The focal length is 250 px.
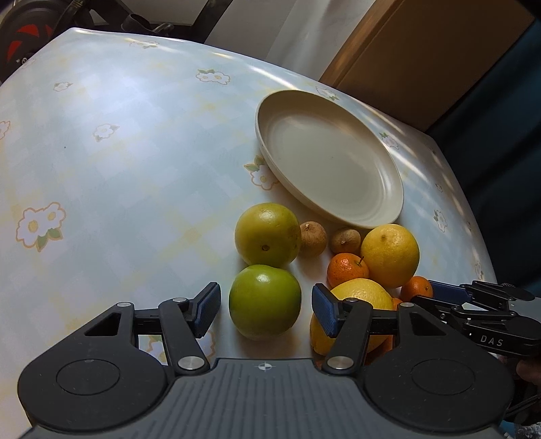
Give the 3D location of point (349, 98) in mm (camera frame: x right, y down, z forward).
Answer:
(148, -229, 424)

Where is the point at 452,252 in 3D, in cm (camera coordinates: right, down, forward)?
(29.4, 5.0, 33.0)

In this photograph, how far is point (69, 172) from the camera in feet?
0.512

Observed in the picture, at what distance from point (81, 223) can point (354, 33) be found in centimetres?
54.3

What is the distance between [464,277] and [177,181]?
0.432m

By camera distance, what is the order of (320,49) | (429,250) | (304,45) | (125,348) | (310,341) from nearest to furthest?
(125,348), (310,341), (429,250), (320,49), (304,45)

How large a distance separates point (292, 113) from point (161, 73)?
17.2cm

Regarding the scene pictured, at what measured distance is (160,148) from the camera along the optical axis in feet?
0.667

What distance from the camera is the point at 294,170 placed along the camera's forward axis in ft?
0.814

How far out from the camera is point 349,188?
274 millimetres

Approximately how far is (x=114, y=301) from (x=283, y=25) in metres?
1.056

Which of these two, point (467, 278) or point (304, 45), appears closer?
point (467, 278)

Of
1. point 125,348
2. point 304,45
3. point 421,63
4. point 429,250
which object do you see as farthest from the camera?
point 304,45

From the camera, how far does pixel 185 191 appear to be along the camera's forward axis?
0.194 m

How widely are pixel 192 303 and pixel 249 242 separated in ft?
0.202

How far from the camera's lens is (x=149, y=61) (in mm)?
259

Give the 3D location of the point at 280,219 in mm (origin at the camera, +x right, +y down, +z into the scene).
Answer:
(6, 0, 160)

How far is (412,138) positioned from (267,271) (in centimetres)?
50.3

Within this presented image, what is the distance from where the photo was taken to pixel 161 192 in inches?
7.27

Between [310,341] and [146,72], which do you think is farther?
[146,72]

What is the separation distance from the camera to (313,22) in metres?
0.570

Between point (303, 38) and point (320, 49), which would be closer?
point (320, 49)

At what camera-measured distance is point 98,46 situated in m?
0.242
